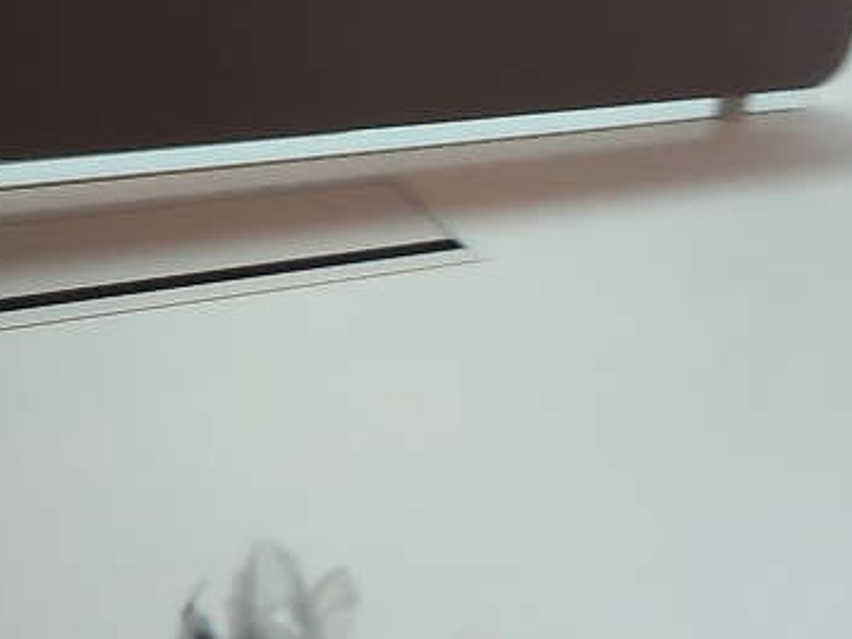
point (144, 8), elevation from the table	0.11 m.
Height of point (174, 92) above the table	0.06 m.
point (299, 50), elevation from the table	0.08 m.
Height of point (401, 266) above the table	0.00 m.
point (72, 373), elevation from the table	0.00 m.
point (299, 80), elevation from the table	0.06 m.
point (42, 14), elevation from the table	0.11 m.
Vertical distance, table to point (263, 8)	0.11 m.
